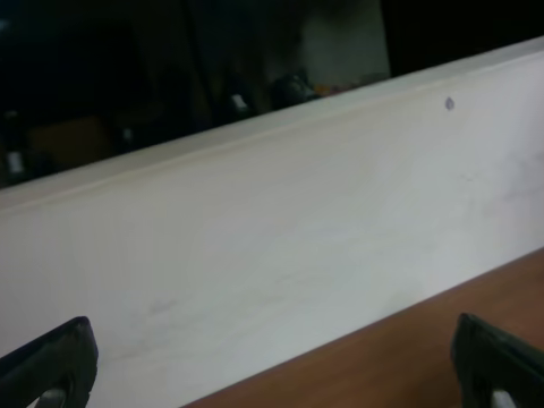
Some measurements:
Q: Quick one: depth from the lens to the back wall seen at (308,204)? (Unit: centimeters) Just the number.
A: 57.0
